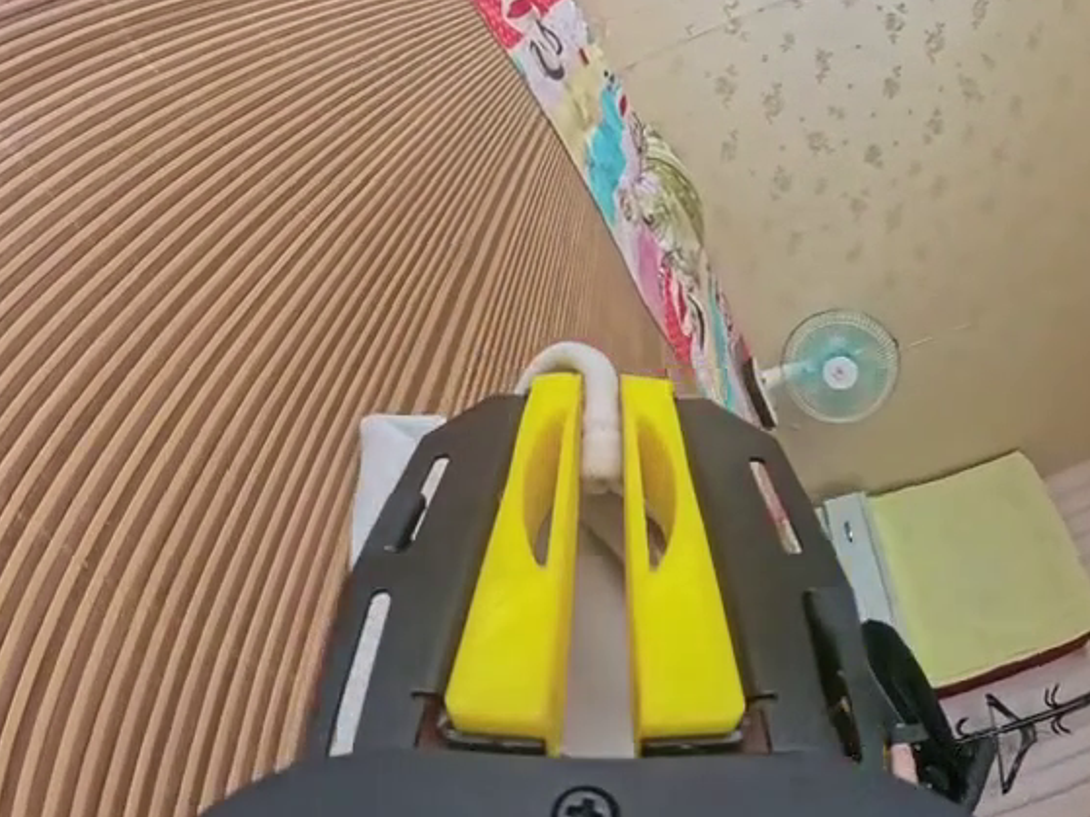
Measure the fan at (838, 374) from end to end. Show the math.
True size ≈ 38.4 cm
Edges: (790, 335), (878, 407)
Size in pixels = √((878 - 790)² + (407 - 335)²) = 114 px
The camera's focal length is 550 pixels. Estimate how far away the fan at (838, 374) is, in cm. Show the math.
Depth = focal length × true size / size in pixels = 550 × 38.4 / 114 = 185.3 cm
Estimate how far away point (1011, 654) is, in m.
1.90
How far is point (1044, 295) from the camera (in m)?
1.89
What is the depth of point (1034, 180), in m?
1.57
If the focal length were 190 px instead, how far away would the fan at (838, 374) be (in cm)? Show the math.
Depth = focal length × true size / size in pixels = 190 × 38.4 / 114 = 64.0 cm
